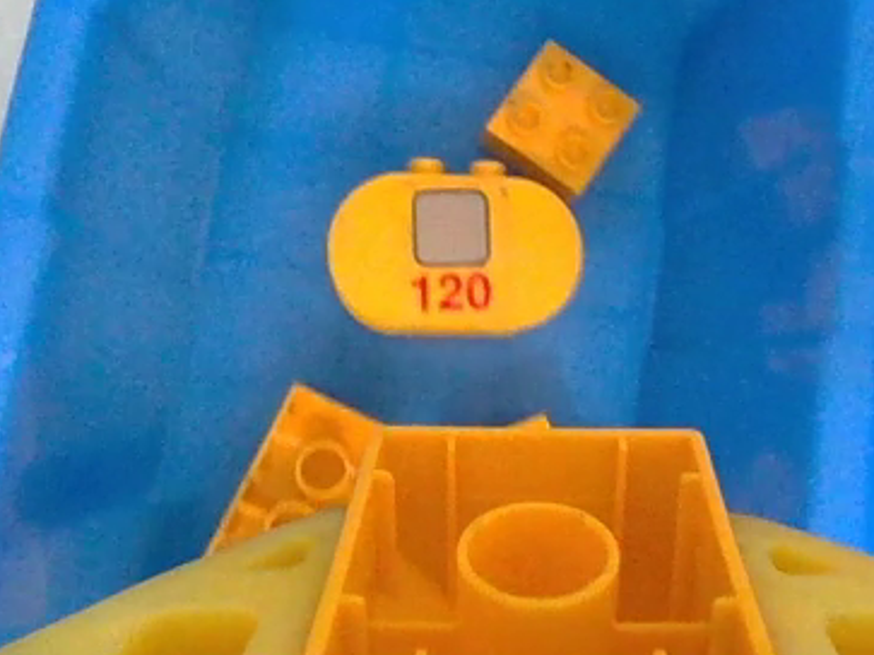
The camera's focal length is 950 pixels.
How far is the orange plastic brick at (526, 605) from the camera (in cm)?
7.0
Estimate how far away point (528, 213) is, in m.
0.237
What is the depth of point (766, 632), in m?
0.067
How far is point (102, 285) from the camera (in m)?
0.183
